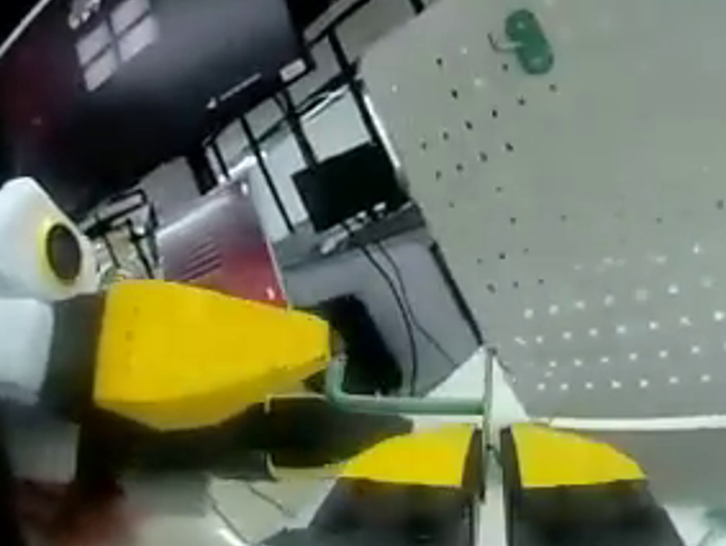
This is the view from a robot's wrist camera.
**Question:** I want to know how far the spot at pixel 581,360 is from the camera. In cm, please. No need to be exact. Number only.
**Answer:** 41

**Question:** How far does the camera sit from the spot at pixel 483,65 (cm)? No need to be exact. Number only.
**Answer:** 34

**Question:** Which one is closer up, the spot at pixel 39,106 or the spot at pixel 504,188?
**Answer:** spot at pixel 504,188

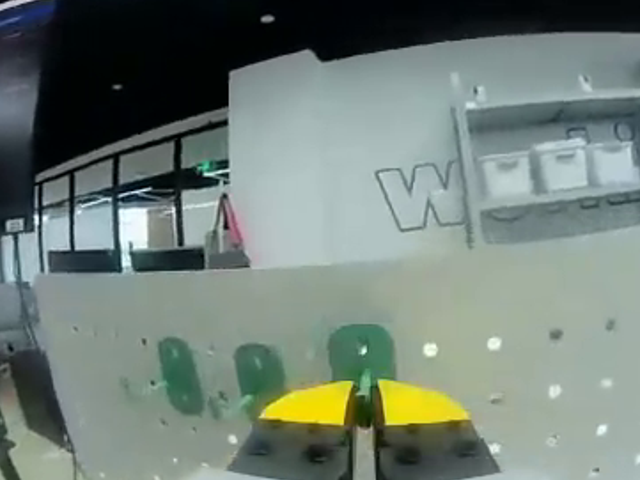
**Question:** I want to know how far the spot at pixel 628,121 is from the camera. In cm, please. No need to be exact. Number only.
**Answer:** 198

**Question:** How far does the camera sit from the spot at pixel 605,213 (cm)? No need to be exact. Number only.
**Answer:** 208

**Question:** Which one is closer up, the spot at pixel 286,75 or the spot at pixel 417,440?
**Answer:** spot at pixel 417,440

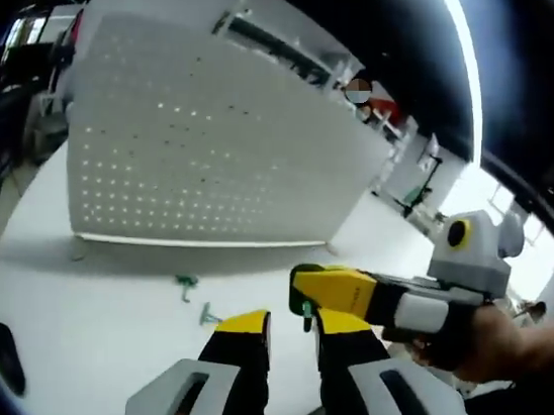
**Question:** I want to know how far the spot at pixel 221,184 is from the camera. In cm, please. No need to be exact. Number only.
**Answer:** 37

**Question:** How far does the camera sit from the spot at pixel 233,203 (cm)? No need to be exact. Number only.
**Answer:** 41

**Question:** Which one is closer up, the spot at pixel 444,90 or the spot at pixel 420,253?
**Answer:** spot at pixel 420,253

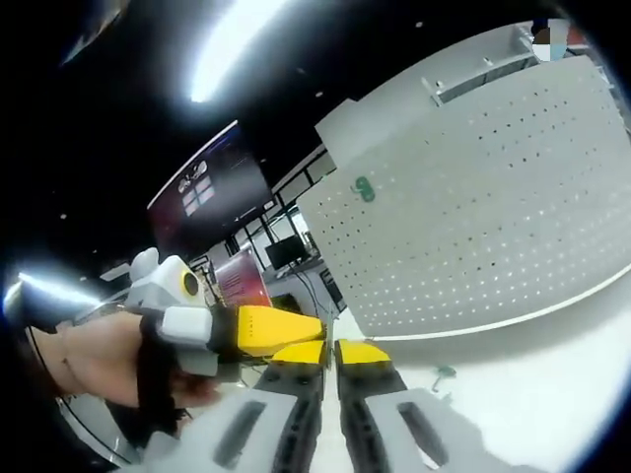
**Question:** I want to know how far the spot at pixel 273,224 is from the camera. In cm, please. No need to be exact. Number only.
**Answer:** 525

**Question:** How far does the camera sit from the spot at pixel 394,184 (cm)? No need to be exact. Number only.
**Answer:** 31

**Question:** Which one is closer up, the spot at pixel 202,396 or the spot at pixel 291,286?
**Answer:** spot at pixel 202,396

